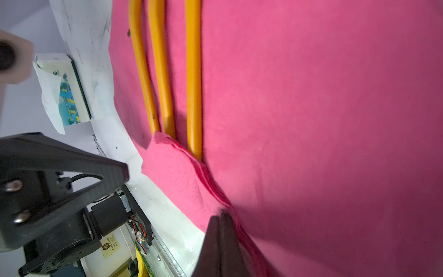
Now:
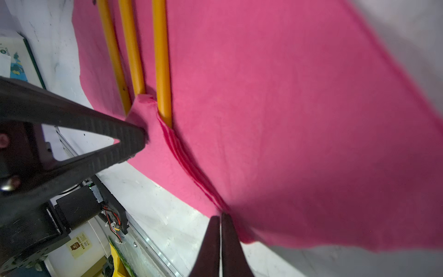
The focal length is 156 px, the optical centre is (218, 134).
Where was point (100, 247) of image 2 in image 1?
[126, 249]
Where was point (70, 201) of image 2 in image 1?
[103, 209]
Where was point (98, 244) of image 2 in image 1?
[125, 246]
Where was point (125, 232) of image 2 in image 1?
[150, 243]
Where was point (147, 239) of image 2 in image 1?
[170, 255]
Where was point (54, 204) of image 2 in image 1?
[89, 211]
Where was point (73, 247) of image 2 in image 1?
[103, 247]
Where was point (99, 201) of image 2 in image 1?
[127, 210]
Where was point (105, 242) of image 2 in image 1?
[131, 246]
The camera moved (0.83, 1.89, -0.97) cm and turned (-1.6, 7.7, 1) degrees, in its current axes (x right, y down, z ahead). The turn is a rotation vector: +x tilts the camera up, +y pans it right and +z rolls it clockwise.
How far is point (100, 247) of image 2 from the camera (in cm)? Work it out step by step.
Match in image 1: (126, 249)
Lens distortion: small, but non-square pixels can throw off triangulation
Estimated depth ≈ 54.7 cm
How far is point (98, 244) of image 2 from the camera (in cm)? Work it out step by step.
Match in image 1: (125, 246)
Lens distortion: small, but non-square pixels can throw off triangulation
Estimated depth ≈ 54.5 cm
